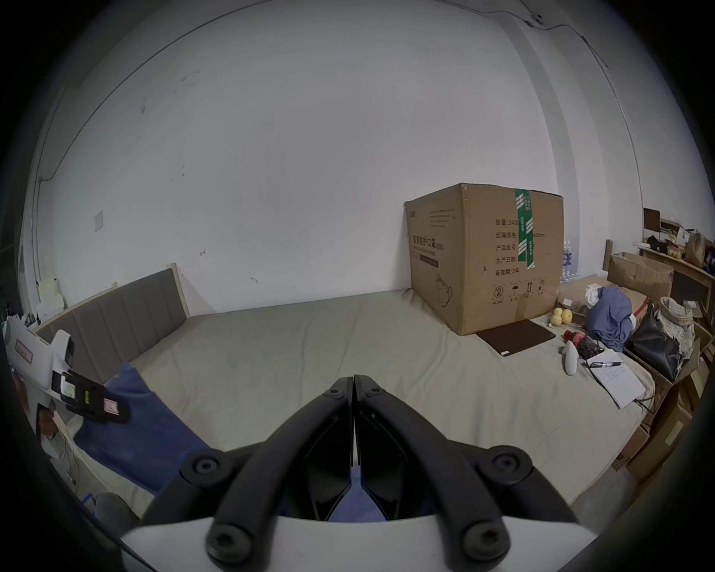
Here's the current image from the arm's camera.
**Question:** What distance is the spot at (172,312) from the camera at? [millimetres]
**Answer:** ~971 millimetres

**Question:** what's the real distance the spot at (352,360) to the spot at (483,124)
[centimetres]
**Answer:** ~156.5 centimetres

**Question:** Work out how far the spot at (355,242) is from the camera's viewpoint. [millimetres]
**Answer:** ~1137 millimetres

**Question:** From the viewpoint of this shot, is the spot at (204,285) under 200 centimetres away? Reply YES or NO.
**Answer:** YES

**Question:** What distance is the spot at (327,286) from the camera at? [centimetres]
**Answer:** ~119.1 centimetres

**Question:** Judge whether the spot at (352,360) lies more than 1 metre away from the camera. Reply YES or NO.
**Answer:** NO

